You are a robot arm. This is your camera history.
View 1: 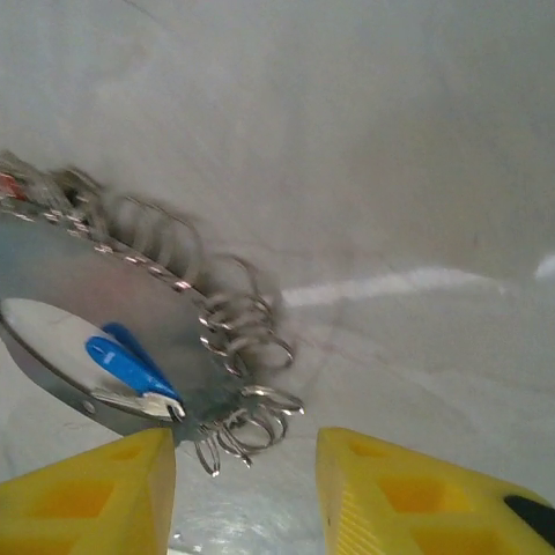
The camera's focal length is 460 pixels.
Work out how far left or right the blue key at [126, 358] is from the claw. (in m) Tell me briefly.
Close to 0.049 metres to the left.
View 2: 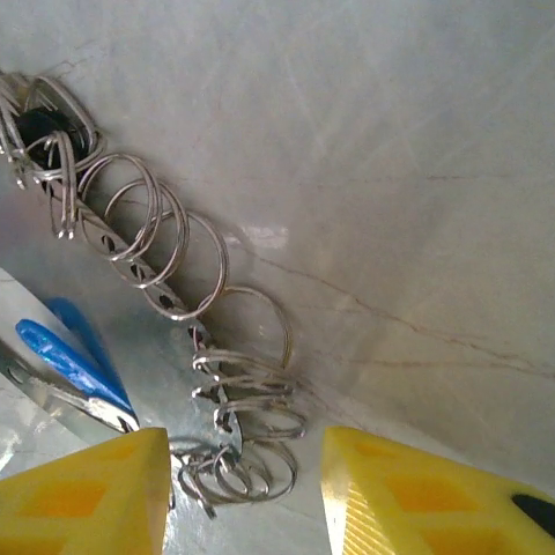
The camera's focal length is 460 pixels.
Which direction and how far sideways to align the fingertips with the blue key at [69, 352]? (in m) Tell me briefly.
It comes to 0.055 metres to the left.
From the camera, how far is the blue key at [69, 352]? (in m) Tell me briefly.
The depth is 0.145 metres.
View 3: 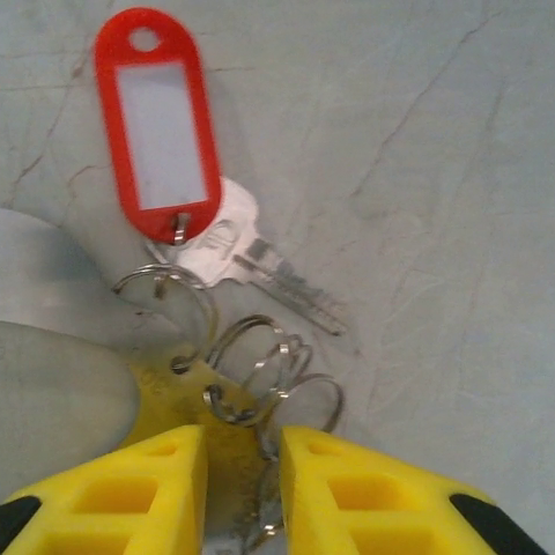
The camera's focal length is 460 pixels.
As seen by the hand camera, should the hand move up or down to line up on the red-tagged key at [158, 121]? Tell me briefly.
I'd say up.
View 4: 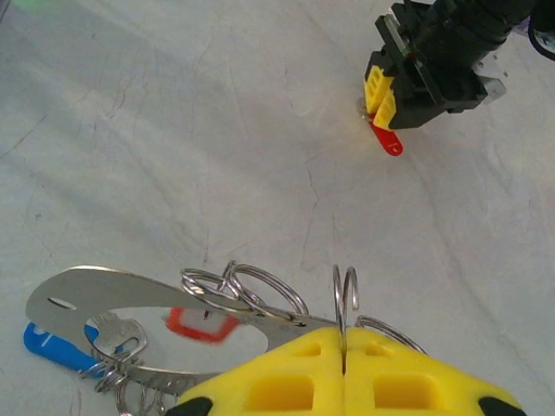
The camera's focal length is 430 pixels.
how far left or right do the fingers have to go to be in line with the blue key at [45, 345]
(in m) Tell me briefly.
My estimate is 0.148 metres to the left.
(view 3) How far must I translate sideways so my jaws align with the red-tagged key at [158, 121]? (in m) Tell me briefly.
Looks like 0.018 metres to the left.
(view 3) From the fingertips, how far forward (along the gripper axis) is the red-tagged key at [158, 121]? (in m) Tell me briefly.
Approximately 0.034 metres.
